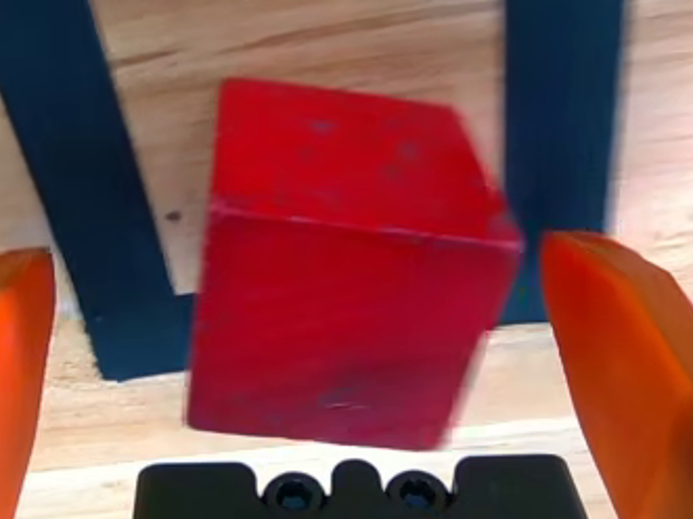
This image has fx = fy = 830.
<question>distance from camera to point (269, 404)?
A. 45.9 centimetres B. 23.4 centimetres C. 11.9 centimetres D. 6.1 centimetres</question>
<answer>C. 11.9 centimetres</answer>
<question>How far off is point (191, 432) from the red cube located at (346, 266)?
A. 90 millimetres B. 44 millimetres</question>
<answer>A. 90 millimetres</answer>
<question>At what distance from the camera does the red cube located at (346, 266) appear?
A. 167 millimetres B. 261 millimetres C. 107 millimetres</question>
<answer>C. 107 millimetres</answer>
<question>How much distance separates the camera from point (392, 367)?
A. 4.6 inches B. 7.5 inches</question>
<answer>A. 4.6 inches</answer>
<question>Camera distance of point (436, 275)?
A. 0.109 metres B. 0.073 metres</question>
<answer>A. 0.109 metres</answer>
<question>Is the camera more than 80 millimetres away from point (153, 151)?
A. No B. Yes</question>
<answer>B. Yes</answer>
